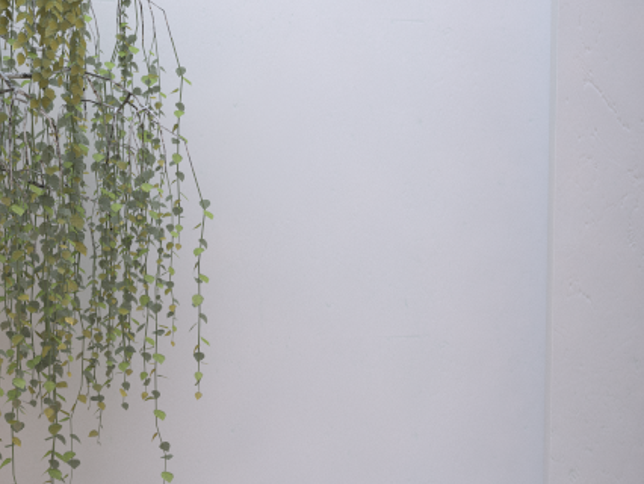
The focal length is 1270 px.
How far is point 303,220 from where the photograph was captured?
3.73 metres

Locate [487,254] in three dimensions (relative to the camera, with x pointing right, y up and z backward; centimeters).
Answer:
(44, -3, -369)

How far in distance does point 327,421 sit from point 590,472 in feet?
2.45

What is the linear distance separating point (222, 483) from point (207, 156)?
88 cm

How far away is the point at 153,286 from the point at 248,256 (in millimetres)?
254

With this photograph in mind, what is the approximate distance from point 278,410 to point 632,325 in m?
0.99

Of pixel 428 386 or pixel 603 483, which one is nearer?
pixel 603 483

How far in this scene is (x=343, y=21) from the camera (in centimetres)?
377

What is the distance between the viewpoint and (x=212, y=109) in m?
3.77

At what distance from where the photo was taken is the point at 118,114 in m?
3.37

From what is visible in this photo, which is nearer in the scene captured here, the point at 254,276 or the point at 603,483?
the point at 603,483

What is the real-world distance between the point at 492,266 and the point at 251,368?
70 centimetres

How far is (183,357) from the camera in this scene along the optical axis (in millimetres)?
3717

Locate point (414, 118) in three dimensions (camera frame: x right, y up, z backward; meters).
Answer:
(0.24, 0.35, -3.73)

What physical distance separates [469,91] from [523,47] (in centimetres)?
20

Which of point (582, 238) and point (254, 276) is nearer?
point (582, 238)

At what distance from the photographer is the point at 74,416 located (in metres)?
3.72

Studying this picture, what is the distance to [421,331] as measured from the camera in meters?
3.68

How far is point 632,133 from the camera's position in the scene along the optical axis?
3.50 metres

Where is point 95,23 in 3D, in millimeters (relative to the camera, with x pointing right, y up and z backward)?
(-540, 530, -3623)

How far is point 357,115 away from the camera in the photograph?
12.3ft
